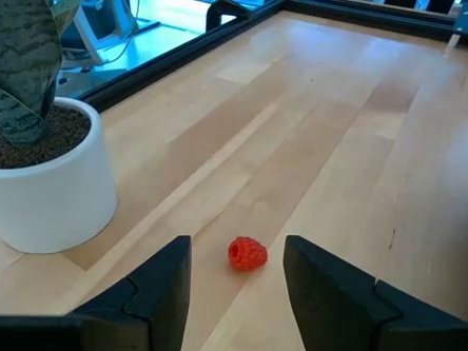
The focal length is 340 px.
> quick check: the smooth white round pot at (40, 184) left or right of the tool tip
left
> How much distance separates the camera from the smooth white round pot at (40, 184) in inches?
7.9
